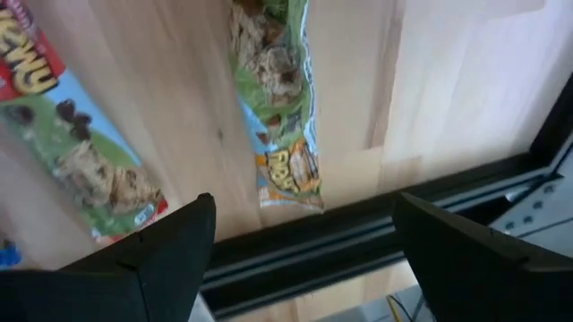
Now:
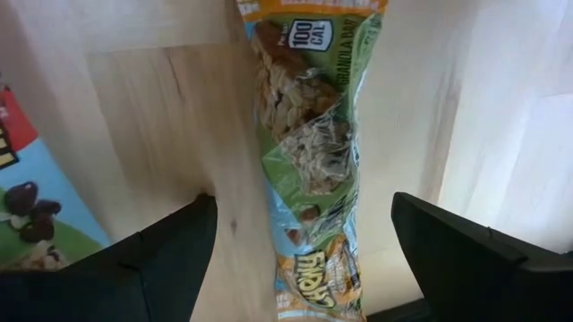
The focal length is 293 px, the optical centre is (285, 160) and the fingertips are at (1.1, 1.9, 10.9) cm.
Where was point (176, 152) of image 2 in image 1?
[165, 70]
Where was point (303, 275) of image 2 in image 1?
[273, 168]
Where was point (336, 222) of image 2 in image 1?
[296, 127]
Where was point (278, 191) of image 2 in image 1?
[248, 104]
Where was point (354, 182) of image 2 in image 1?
[308, 95]
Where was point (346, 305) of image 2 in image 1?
[307, 191]
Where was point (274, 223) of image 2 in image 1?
[248, 129]
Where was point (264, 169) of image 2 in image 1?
[236, 87]
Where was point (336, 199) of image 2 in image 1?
[293, 109]
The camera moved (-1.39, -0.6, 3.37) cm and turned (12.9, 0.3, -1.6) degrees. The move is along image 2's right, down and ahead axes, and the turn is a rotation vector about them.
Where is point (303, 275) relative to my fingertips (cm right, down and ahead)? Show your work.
Match in image 1: (273, 168)
Lens distortion: small
Corrected for the turn = (273, 168) rotated by (-12.9, -0.3, 1.6) degrees = (270, 235)
Shift in y = 235 − 275 = -40 px
Pixels from centre = 235 − 160 = 75 px
Depth = (focal length × move down − pixels from centre × move ahead) / shift = (293 × (-0.6) − 75 × 3.37) / (-40) = (-175.8 − 252.75) / (-40) = -428.55 / (-40) = 10.7 cm
Right of the camera = (x − centre x) × depth / focal length = (303 − 285) × 10.7 / 293 = 0.7 cm
Down from the camera = (y − centre y) × depth / focal length = (275 − 160) × 10.7 / 293 = 4.2 cm
Offset = (right, down, depth) − fingertips = (0.7, 4.2, 10.7) − (1.1, 1.9, 10.9) = (-0.4, 2.3, -0.2) cm
Would closing now pinch that exact spot? no
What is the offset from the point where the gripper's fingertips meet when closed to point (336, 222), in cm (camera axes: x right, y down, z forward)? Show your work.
Match in image 1: (296, 127)
Lens distortion: small
Corrected for the turn = (296, 127) rotated by (-12.9, -0.3, 1.6) degrees = (294, 194)
Shift in x = 294 − 336 = -42 px
Pixels from centre = 294 − 285 = 9 px
Depth = (focal length × move right − pixels from centre × move ahead) / shift = (293 × (-1.39) − 9 × 3.37) / (-42) = (-407.27 − 30.33) / (-42) = -437.6 / (-42) = 10.4 cm
Right of the camera = (x − centre x) × depth / focal length = (336 − 285) × 10.4 / 293 = 1.8 cm
Down from the camera = (y − centre y) × depth / focal length = (222 − 160) × 10.4 / 293 = 2.2 cm
Offset = (right, down, depth) − fingertips = (1.8, 2.2, 10.4) − (1.1, 1.9, 10.9) = (0.7, 0.3, -0.5) cm
Would closing now pinch that exact spot? yes
